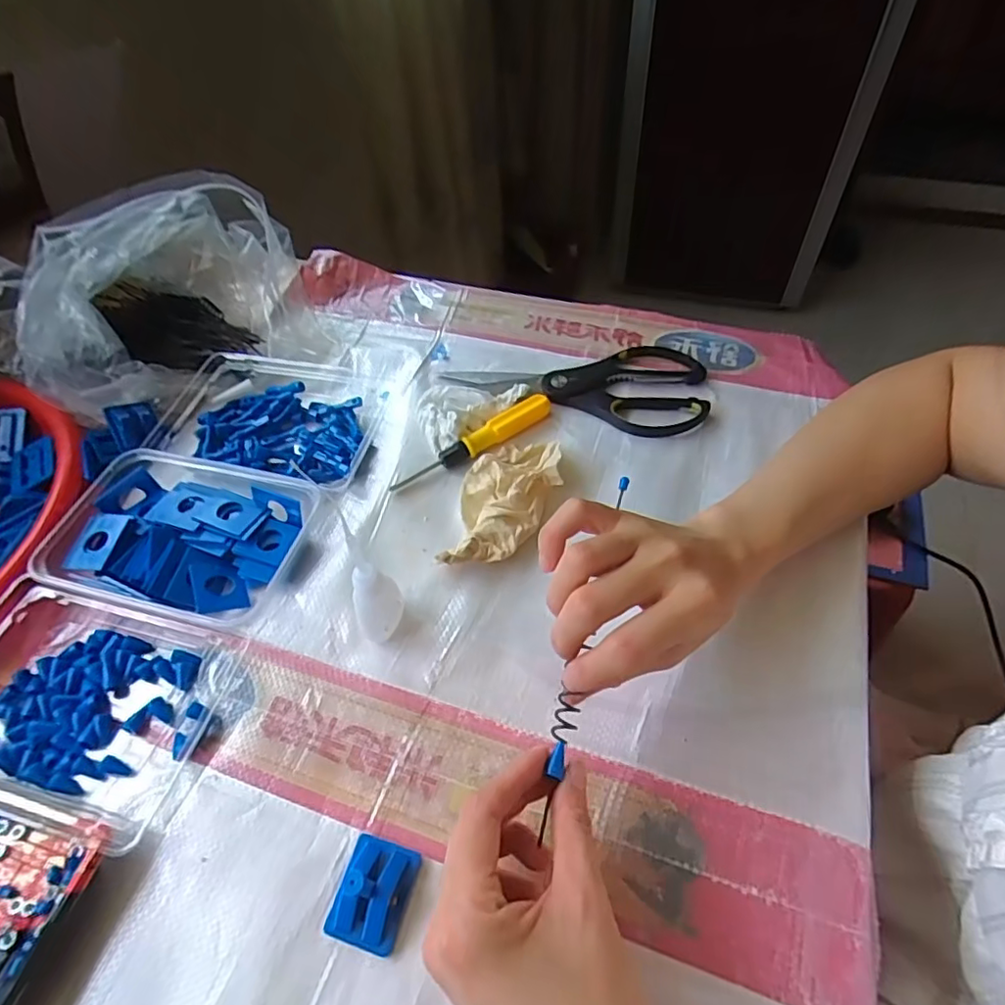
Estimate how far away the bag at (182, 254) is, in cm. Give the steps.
Edges: (15, 355), (292, 241)
Actual size across the line of sight ≈ 25.6 cm
Size in pixels = √((292 − 15)² + (355 − 241)²) = 300 px
Focal length ≈ 590 px
Distance = focal length × actual size / size in pixels = 590 × 25.6 / 300 = 50.3 cm
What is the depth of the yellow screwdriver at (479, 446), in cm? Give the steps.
Edges: (390, 492), (550, 399)
Actual size across the line of sight ≈ 14.3 cm
Size in pixels = √((550 − 390)² + (492 − 399)²) = 185 px
Distance = focal length × actual size / size in pixels = 590 × 14.3 / 185 = 45.6 cm
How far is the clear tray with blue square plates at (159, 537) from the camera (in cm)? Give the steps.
Edges: (31, 571), (320, 491)
Actual size across the line of sight ≈ 20.6 cm
Size in pixels = √((320 − 31)² + (571 − 491)²) = 300 px
Distance = focal length × actual size / size in pixels = 590 × 20.6 / 300 = 40.5 cm
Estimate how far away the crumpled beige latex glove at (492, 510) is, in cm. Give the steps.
Edges: (437, 561), (559, 445)
Actual size across the line of sight ≈ 11.8 cm
Size in pixels = √((559 − 437)² + (561 − 445)²) = 168 px
Distance = focal length × actual size / size in pixels = 590 × 11.8 / 168 = 41.4 cm
